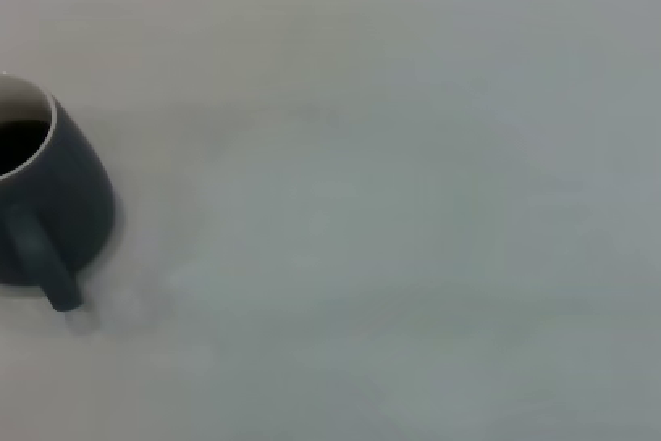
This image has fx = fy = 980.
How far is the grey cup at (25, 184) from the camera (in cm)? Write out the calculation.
Physical span ≈ 10.8 cm
Edges: (25, 81), (25, 286)
Span in pixels = 286 - 81 = 205 px
Distance from the camera = focal length * physical span / span in pixels = 980 * 10.8 / 205 = 51.6 cm
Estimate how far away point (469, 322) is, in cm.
54.2
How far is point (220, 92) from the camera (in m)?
0.62
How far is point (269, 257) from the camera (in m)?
0.56
